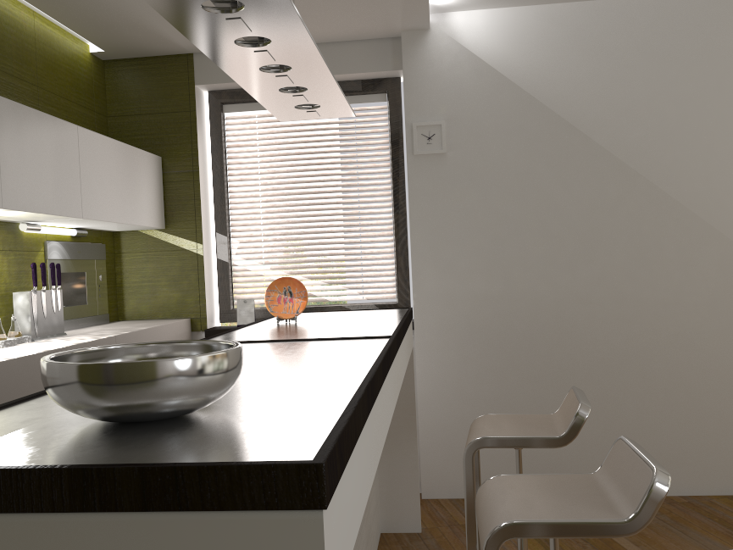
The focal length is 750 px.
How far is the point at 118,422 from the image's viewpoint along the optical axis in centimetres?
114

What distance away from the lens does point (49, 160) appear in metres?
3.19

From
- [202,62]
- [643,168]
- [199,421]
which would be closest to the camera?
[199,421]

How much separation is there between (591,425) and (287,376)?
306cm

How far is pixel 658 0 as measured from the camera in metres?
4.14

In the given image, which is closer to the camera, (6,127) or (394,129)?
(6,127)

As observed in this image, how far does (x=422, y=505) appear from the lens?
419 centimetres

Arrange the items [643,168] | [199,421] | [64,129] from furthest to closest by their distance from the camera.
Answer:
[643,168], [64,129], [199,421]

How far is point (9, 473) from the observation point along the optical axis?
881 millimetres

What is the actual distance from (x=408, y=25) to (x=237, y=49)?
2.24 m

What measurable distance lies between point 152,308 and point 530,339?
88.7 inches

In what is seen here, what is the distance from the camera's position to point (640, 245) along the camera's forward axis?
4.17 m

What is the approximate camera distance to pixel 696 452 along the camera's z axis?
13.6ft

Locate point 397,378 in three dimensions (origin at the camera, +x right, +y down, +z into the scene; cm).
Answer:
(10, 33, 237)

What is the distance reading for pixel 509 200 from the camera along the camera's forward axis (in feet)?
13.9

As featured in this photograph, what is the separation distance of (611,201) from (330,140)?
66.4 inches

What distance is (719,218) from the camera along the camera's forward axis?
4.12m

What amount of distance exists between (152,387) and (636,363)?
3.61m

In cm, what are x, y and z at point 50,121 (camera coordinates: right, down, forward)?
(-135, -66, 321)

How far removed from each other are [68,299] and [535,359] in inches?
101

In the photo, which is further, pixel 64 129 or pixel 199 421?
pixel 64 129

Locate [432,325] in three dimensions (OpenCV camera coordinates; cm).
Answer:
(38, 29, 428)

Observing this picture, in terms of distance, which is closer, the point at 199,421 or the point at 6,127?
the point at 199,421
